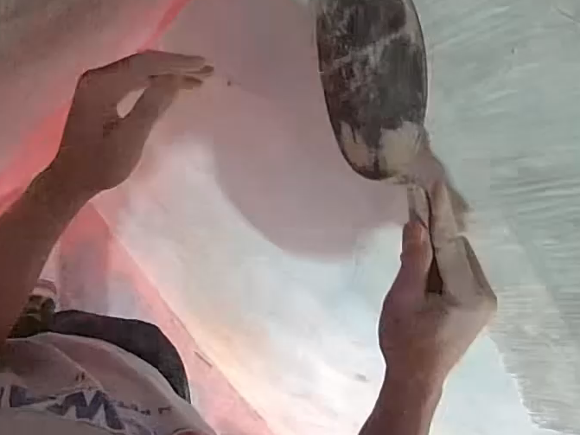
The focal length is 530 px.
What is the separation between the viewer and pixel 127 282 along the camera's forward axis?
147.6cm

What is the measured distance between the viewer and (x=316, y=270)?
737mm

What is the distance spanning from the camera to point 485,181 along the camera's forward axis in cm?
39.7

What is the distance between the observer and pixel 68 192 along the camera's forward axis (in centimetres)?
38.2

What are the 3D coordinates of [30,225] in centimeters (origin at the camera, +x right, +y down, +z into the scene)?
(-19.9, 1.0, 37.7)

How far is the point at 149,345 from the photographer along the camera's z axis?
609mm

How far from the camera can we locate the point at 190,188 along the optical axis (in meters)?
0.836

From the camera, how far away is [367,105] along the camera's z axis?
0.364m

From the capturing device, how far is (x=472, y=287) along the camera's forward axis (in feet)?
1.209

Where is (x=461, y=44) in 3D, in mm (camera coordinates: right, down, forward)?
(117, -113, 332)

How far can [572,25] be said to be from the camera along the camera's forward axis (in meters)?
0.263

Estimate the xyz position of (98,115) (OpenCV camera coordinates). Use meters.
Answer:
(-0.145, -0.076, 0.380)

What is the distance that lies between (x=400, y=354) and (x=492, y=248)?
125 millimetres
